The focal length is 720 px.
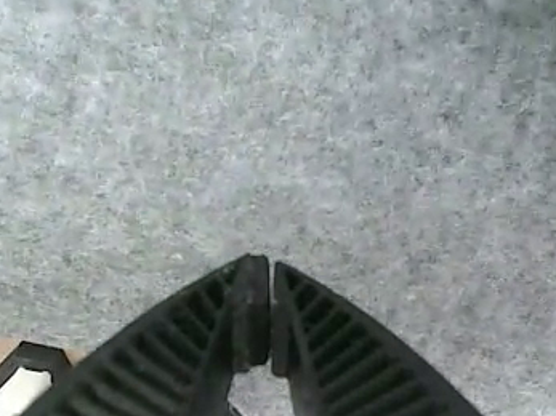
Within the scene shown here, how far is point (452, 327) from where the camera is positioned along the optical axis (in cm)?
22.3

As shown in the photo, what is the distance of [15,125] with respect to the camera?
199mm

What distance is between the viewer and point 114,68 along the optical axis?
18.9 cm

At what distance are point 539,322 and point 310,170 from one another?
87 millimetres

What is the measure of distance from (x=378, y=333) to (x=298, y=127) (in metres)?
0.092

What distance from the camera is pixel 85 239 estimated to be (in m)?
0.215

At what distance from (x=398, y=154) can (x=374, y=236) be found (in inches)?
1.05

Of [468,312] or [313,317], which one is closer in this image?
[313,317]

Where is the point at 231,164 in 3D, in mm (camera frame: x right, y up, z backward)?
(-13, 12, -200)

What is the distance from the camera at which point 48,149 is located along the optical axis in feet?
0.663

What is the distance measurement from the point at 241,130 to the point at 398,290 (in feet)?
0.225

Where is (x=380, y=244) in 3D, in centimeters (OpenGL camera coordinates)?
(3.0, -1.1, -21.0)

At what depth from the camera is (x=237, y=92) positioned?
19.0 cm

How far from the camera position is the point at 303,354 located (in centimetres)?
10.9

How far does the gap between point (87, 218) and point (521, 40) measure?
0.129 m

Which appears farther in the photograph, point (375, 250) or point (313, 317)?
point (375, 250)

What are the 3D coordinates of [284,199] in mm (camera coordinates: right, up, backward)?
(2, 3, -205)

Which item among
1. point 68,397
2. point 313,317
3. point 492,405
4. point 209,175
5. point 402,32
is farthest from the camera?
point 492,405

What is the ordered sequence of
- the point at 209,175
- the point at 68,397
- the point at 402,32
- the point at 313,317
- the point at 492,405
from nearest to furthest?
the point at 68,397
the point at 313,317
the point at 402,32
the point at 209,175
the point at 492,405

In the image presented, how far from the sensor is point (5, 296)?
22.7 cm

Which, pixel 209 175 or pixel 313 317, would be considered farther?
pixel 209 175

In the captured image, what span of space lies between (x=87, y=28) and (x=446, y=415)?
135 mm

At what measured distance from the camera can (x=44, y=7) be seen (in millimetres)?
182
